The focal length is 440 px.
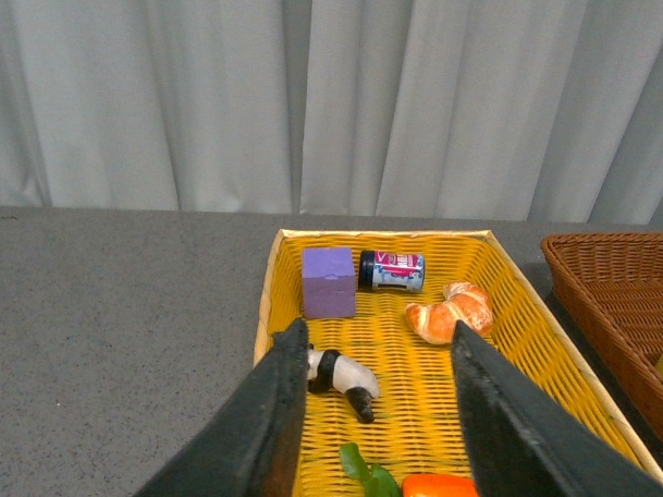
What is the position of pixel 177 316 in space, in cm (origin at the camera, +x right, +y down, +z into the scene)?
(-17.7, 7.9, 50.1)

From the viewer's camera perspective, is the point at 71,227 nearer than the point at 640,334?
No

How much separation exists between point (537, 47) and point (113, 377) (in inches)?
25.97

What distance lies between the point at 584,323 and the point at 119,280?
1.842ft

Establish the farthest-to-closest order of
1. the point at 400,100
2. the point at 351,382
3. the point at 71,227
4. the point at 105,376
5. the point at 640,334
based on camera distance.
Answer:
the point at 71,227 → the point at 400,100 → the point at 640,334 → the point at 105,376 → the point at 351,382

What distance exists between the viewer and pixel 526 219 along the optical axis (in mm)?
753

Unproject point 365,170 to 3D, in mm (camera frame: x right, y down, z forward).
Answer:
(53, -122, 686)

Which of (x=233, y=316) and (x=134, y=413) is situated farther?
(x=233, y=316)

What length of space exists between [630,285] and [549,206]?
0.22 metres

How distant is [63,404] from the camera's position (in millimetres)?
394

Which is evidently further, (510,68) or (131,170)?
(131,170)

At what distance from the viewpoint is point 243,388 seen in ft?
0.24

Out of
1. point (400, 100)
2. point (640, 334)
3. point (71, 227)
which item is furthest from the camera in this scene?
point (71, 227)

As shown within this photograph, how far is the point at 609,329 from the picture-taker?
42.1cm

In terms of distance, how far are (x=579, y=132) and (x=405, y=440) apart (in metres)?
0.57

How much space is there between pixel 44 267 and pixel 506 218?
709mm

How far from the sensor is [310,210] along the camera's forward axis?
2.344 feet

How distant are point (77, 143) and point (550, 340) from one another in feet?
2.22

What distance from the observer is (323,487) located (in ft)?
1.09

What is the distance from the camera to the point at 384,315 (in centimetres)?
51.1

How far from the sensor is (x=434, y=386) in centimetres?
42.4

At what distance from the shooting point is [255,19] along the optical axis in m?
0.56

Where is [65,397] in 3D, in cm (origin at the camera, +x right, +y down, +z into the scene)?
(-24.8, 13.9, 40.1)
